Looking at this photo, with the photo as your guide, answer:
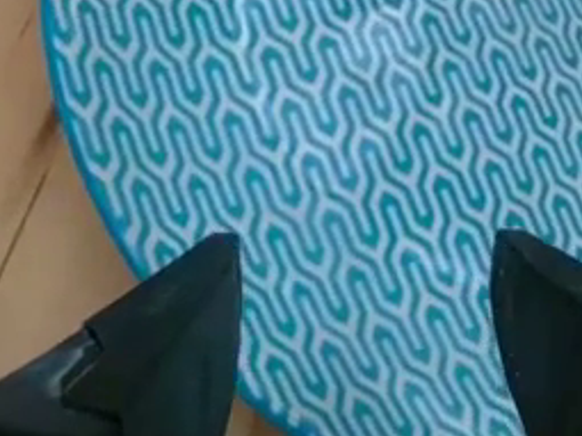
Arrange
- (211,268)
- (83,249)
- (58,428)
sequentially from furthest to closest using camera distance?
(83,249) → (211,268) → (58,428)

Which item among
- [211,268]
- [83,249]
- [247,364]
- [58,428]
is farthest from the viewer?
[83,249]

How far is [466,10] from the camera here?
0.169 meters

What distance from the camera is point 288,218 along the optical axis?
0.142 meters

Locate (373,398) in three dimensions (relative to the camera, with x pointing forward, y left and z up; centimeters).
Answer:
(13.5, -1.5, -3.1)

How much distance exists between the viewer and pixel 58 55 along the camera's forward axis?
5.08 inches

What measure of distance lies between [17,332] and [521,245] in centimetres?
9.4

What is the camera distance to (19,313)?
5.70 inches

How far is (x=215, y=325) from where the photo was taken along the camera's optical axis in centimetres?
8.7

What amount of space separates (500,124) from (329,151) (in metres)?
0.042

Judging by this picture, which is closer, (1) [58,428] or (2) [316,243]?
(1) [58,428]

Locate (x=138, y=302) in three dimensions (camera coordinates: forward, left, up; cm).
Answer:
(8.1, 1.6, -0.9)

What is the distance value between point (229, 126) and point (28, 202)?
0.043 metres

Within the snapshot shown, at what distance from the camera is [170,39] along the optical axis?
14.1cm

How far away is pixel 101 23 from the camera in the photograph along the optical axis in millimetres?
135

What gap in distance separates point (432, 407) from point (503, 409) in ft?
0.048

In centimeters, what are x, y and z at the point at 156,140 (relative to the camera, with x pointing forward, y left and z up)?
(13.5, 2.4, 1.4)

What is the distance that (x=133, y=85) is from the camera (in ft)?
0.443

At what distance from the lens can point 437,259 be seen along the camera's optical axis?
15.0 cm

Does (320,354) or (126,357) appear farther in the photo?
(320,354)

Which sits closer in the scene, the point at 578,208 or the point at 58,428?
the point at 58,428

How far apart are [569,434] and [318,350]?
0.051 m
